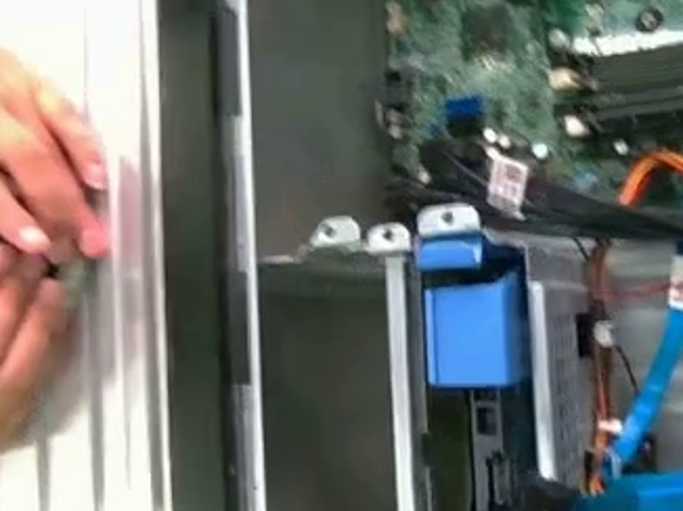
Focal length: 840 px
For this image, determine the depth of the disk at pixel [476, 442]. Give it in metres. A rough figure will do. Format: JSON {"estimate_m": 0.22}
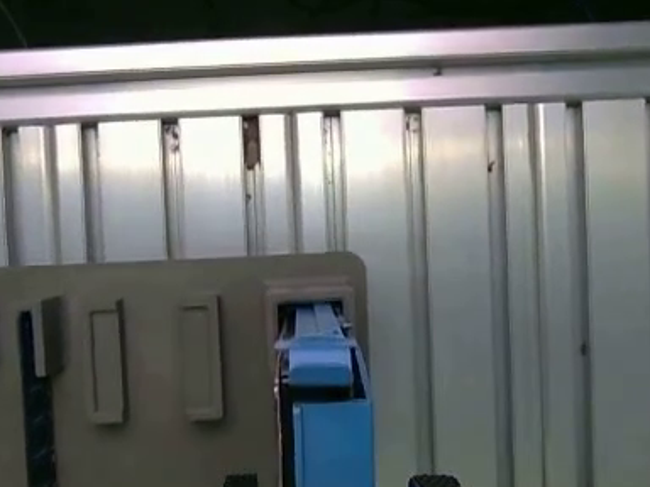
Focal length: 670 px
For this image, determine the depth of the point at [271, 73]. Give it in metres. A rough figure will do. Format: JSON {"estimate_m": 0.33}
